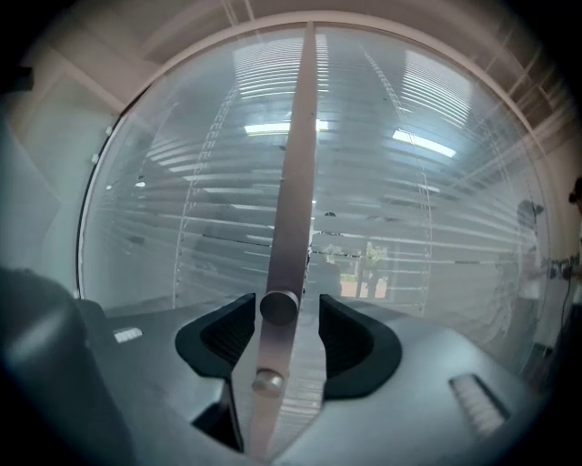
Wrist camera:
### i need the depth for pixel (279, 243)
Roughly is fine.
About 112 millimetres

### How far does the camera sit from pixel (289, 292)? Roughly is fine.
About 103 millimetres

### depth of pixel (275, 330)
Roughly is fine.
About 97 millimetres

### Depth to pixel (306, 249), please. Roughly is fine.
About 109 millimetres

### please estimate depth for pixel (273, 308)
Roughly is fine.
About 98 millimetres

